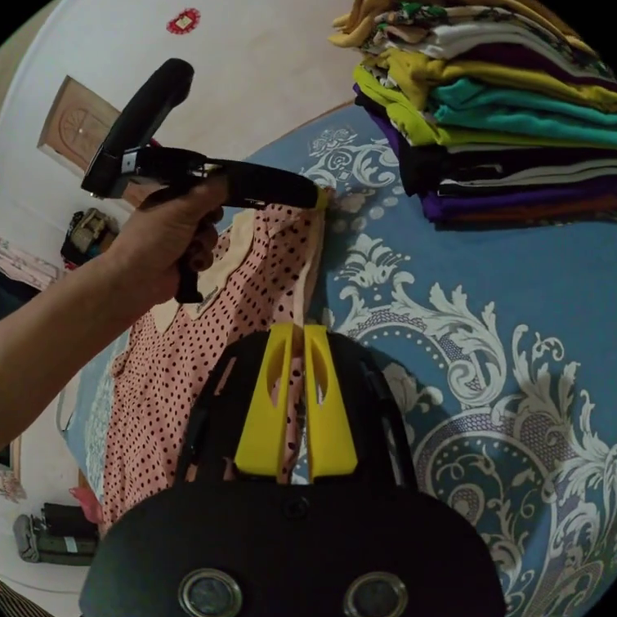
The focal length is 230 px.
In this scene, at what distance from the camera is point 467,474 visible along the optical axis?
144 millimetres

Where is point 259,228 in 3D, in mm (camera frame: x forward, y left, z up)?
(462, 101, 170)

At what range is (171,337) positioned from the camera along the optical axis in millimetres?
491

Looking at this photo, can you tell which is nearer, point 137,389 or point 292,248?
point 292,248

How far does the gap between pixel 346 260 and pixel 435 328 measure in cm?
15.9

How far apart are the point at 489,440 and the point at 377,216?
0.326m

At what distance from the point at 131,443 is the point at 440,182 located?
785 millimetres

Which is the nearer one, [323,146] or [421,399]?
[421,399]

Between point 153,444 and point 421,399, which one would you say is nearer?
point 421,399

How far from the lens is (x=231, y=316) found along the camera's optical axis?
391mm

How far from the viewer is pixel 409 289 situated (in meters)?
0.259

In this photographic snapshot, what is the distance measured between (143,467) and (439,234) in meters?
0.673

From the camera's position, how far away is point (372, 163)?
16.24 inches

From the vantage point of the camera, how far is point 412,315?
0.243 m

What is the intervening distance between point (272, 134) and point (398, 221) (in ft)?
9.862

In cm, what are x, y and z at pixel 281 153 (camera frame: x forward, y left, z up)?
(65.2, 8.0, 50.5)

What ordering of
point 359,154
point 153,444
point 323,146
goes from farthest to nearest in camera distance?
point 323,146 → point 359,154 → point 153,444

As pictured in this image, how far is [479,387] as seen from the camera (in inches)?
6.89

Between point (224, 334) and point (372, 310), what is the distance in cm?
25.9

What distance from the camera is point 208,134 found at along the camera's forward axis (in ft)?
7.292

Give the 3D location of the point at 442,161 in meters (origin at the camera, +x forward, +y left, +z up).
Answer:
(0.199, -0.145, 0.162)

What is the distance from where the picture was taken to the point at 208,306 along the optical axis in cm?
46.3

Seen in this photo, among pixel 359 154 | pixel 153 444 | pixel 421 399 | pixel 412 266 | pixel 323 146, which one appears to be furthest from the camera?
pixel 323 146
